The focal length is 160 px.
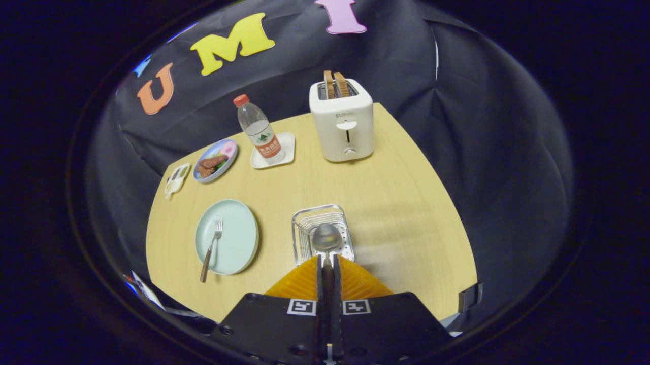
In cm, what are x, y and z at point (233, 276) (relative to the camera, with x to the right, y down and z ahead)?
(-21.2, 22.7, 25.8)

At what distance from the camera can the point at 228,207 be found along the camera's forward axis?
34.9 centimetres

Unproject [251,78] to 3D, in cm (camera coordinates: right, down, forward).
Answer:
(-31.5, -49.8, 45.7)

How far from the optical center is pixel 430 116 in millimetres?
631

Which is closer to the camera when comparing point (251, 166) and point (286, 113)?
point (251, 166)

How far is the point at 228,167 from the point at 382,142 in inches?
18.52

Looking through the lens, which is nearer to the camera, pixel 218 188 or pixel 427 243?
pixel 427 243

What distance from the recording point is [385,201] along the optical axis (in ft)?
1.046

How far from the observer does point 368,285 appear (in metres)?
0.086

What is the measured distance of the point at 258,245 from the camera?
30.1 cm

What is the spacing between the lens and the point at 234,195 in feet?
1.268

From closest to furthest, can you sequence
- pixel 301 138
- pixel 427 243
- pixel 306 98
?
1. pixel 427 243
2. pixel 301 138
3. pixel 306 98

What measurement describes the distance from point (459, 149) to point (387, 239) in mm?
603

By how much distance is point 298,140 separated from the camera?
1.548 ft

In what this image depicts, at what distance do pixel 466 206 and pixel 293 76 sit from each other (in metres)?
0.984

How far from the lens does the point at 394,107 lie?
0.640 metres

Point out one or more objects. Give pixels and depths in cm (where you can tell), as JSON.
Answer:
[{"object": "water bottle", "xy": [259, 131]}, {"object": "wire cutlery holder", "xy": [303, 233]}, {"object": "small white tray", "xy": [284, 152], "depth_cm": 44.0}, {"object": "toaster", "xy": [342, 121], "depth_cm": 27.5}, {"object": "wooden table", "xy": [396, 203], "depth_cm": 31.2}, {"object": "mint plate", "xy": [238, 238], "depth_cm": 30.7}]

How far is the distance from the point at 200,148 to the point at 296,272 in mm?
931
